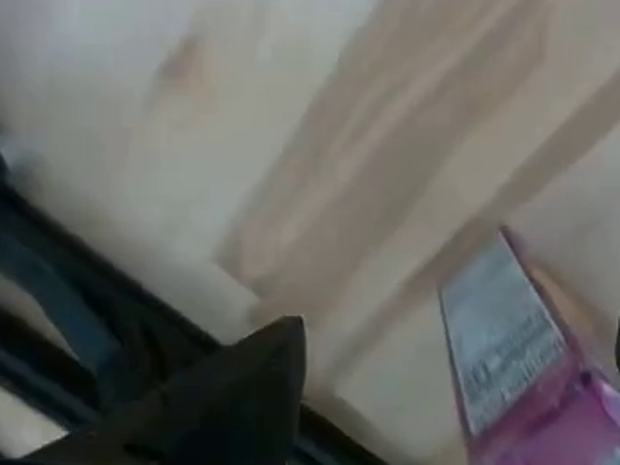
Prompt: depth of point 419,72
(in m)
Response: Around 0.228 m.

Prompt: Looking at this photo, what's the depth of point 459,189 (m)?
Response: Around 0.243 m.

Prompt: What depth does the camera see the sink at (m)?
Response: This image doesn't seem to have a sink in it.

